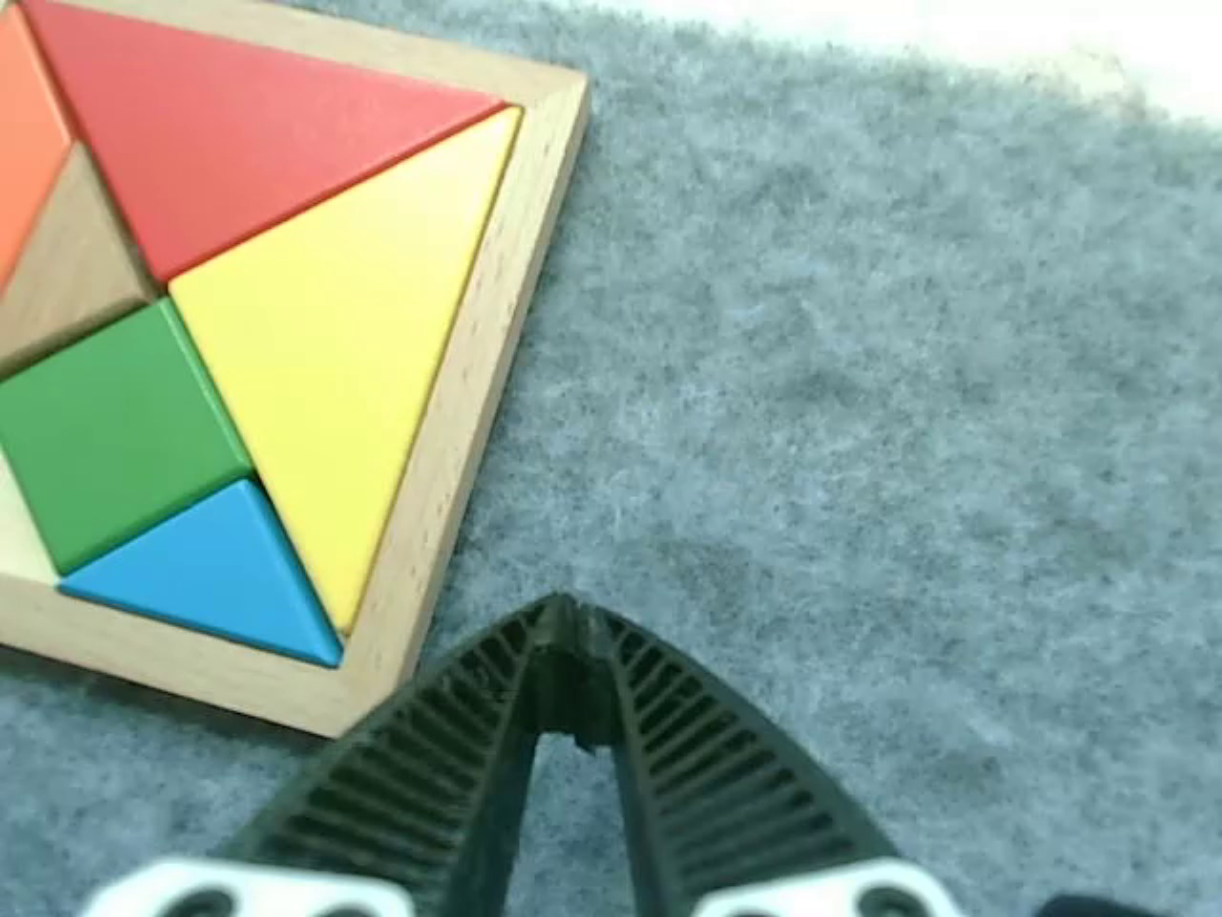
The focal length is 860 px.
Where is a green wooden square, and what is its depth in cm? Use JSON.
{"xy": [117, 428], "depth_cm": 13.6}
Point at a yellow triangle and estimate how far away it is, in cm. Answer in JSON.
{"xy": [319, 319], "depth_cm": 14.0}
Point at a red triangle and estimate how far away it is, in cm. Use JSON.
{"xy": [218, 138], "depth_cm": 14.7}
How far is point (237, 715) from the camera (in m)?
0.135
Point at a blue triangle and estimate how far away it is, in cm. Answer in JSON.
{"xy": [218, 572], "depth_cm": 13.2}
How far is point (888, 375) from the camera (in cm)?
14.6
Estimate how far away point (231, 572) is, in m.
0.132
